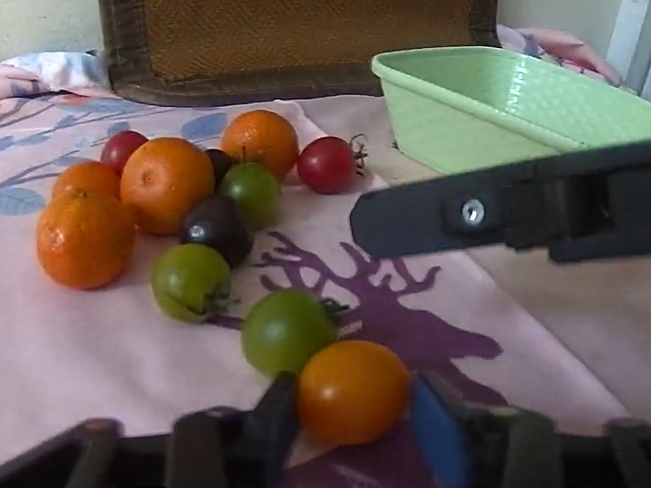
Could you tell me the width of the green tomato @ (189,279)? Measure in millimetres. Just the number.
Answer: 27
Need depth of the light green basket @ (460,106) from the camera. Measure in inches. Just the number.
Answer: 10.6
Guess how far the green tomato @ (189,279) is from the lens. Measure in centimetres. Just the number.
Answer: 17.8
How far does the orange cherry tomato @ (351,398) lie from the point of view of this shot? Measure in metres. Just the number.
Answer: 0.140
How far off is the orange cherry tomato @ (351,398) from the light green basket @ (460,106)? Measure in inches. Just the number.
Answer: 7.0
